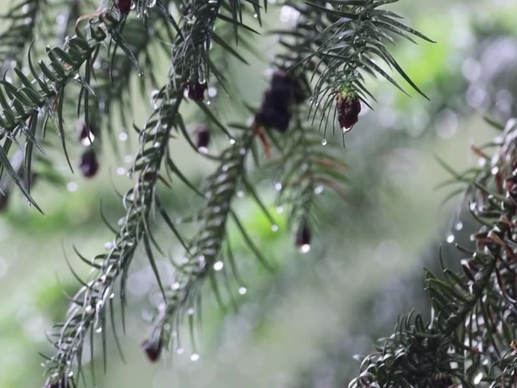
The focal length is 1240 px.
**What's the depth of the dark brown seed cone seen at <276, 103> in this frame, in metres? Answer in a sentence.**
The dark brown seed cone seen at <276, 103> has a depth from the camera of 0.482 metres.

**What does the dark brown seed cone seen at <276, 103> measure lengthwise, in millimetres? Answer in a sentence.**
Lengthwise, the dark brown seed cone seen at <276, 103> comes in at around 22 millimetres.

